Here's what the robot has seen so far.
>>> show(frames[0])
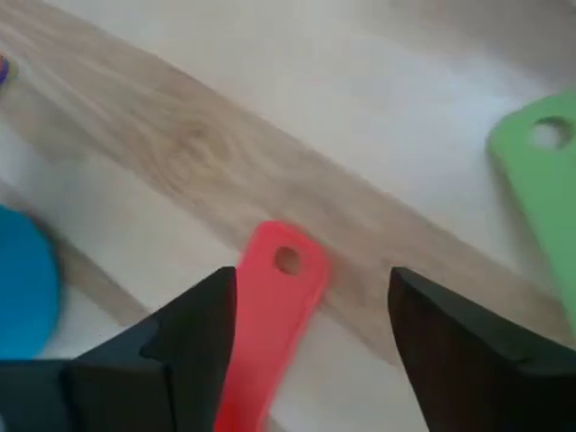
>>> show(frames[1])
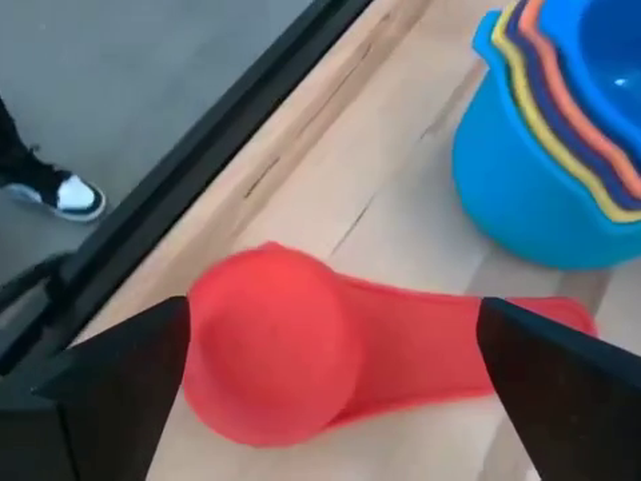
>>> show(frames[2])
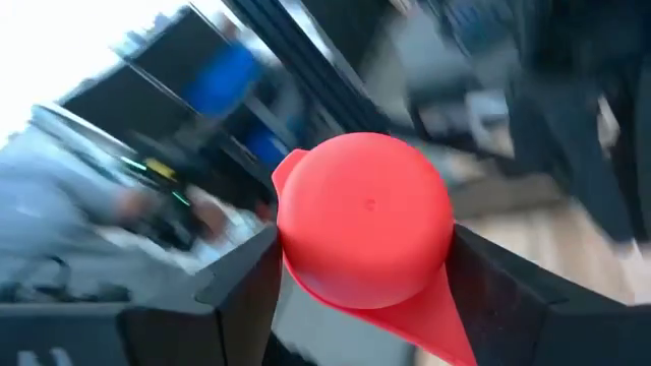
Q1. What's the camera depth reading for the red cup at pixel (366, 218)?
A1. Seen from the camera, the red cup at pixel (366, 218) lies at a depth of 9.3 centimetres.

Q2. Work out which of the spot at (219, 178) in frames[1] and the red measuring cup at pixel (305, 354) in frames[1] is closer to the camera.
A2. The nearer to the camera, of the spot at (219, 178) in frames[1] and the red measuring cup at pixel (305, 354) in frames[1], is the red measuring cup at pixel (305, 354) in frames[1].

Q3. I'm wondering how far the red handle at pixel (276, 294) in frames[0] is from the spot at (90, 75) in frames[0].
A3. The spot at (90, 75) in frames[0] and the red handle at pixel (276, 294) in frames[0] sit about 12.8 centimetres from each other.

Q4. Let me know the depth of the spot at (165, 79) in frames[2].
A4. The distance between the lens and the spot at (165, 79) in frames[2] is 222.9 centimetres.

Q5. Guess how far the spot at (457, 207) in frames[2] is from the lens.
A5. The camera is separated from the spot at (457, 207) in frames[2] by 53.1 centimetres.

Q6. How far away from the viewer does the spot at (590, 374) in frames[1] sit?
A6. The distance between the lens and the spot at (590, 374) in frames[1] is 7.3 centimetres.

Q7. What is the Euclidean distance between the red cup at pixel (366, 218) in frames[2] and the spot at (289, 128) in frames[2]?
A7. Measured point to point, the red cup at pixel (366, 218) in frames[2] and the spot at (289, 128) in frames[2] are 223.7 centimetres apart.

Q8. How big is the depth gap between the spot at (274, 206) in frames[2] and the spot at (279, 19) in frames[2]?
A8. Relative to the camera, the spot at (274, 206) in frames[2] is deeper than the spot at (279, 19) in frames[2] by 225.4 centimetres.

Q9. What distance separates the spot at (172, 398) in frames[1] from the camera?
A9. The spot at (172, 398) in frames[1] lies at roughly 9.3 centimetres from the camera.

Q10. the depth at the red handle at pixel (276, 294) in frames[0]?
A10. The range from the camera to the red handle at pixel (276, 294) in frames[0] is 14.0 centimetres.

